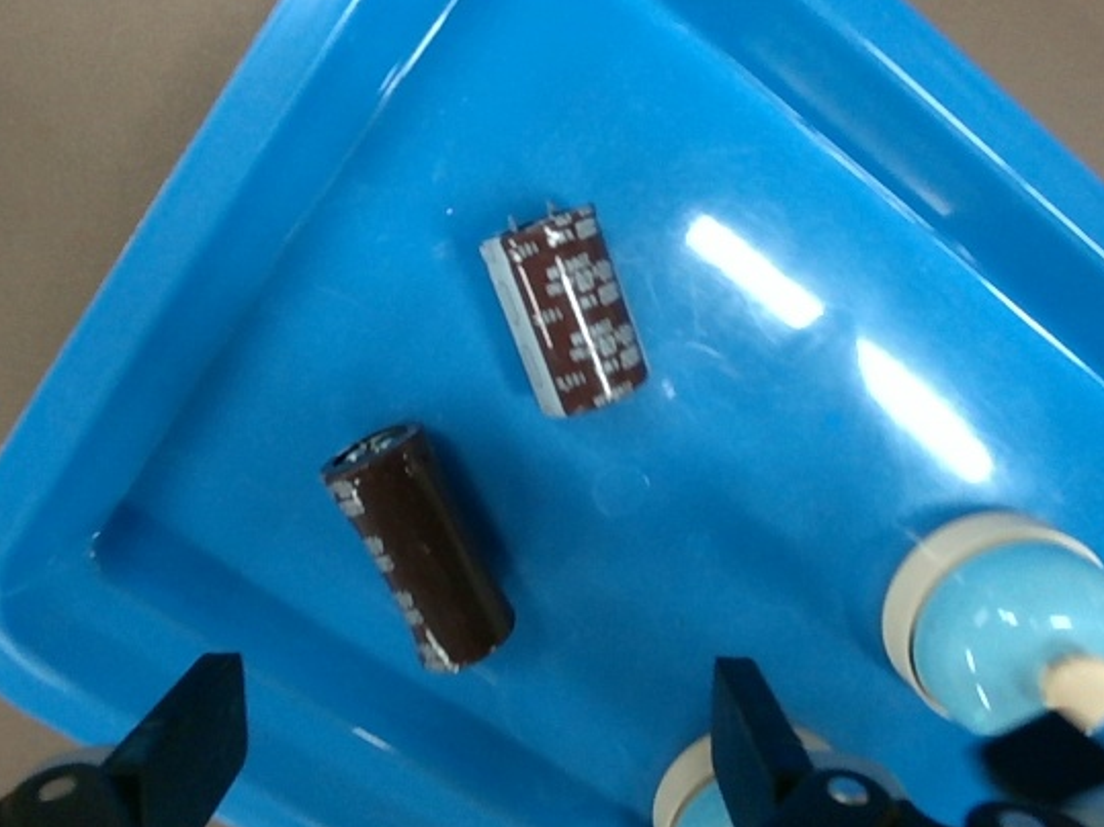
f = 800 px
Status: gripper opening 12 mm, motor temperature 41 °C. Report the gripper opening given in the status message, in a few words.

12 mm

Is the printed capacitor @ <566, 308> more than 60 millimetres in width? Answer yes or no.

No.

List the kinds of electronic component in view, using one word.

Capacitors

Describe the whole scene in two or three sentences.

A blue tray with raised edges sits on a brownish surface, with two brown cylindrical capacitors lying apart inside it. Black gripper parts and rounded light blue objects with cream rims show along the lower and right edges. Bright reflections of lights shine on the tray floor.

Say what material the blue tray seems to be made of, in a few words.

Smooth, shiny plastic

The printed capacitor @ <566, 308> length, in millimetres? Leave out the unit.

47

